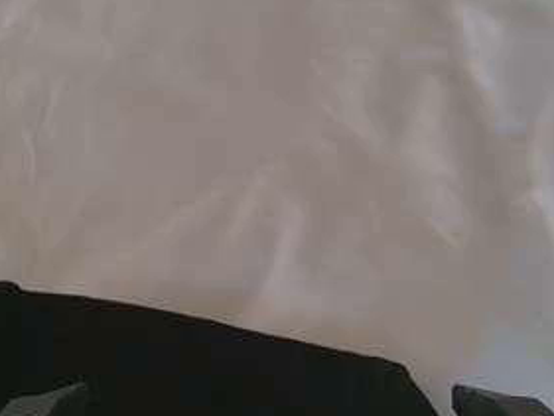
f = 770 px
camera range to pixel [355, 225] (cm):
30.3
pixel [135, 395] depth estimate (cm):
26.5
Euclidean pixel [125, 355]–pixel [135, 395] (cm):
1.7
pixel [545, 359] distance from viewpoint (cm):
24.6
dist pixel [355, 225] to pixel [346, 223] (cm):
0.4
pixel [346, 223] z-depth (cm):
30.5
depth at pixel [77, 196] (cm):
35.8
